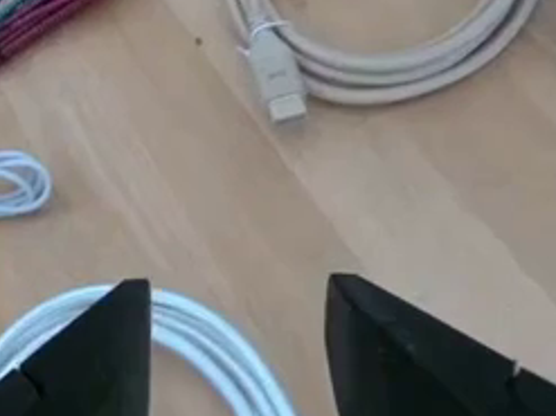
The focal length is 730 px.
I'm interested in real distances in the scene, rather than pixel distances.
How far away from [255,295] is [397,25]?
13.6 centimetres

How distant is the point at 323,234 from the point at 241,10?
11.5 centimetres

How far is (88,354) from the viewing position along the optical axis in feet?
0.247

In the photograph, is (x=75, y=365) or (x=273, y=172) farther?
(x=273, y=172)

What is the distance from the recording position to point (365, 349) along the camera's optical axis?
0.091 meters

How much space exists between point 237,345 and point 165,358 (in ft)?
0.106

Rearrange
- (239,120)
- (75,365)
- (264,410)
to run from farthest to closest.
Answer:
(239,120) > (264,410) > (75,365)

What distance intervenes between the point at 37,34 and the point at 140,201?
0.111 m

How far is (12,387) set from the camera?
6.7 cm

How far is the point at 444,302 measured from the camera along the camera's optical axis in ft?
0.923

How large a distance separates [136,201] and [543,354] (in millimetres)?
168

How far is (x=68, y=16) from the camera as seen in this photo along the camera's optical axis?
0.355 meters

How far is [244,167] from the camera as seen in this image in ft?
1.029

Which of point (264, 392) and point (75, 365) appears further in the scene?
point (264, 392)

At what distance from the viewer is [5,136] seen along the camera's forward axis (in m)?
0.338

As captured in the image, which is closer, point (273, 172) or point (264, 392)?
point (264, 392)

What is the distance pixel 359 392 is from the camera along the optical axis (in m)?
0.094

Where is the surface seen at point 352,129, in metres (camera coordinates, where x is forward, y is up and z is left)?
(0.314, 0.033, -0.030)

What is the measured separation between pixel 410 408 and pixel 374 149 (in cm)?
23.4

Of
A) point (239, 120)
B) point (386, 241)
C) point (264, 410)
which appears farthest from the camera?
point (239, 120)

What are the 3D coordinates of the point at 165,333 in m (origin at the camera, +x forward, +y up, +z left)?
(0.274, -0.048, 0.043)

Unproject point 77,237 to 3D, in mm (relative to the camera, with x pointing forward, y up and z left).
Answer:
(312, -13, 89)

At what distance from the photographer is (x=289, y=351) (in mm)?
281
